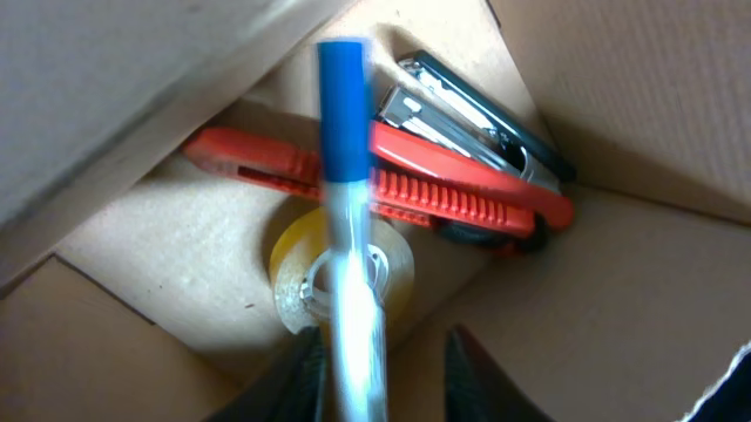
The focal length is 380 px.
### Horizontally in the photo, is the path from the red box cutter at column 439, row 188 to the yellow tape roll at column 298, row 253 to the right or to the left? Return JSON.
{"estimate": "left"}

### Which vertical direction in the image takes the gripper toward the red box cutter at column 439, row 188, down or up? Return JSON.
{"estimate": "up"}

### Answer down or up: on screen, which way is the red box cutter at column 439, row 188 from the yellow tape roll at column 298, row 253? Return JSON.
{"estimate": "up"}

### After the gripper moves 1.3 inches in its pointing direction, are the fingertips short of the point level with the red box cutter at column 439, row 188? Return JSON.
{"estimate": true}

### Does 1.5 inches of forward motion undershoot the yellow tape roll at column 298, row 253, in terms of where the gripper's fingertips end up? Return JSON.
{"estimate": true}

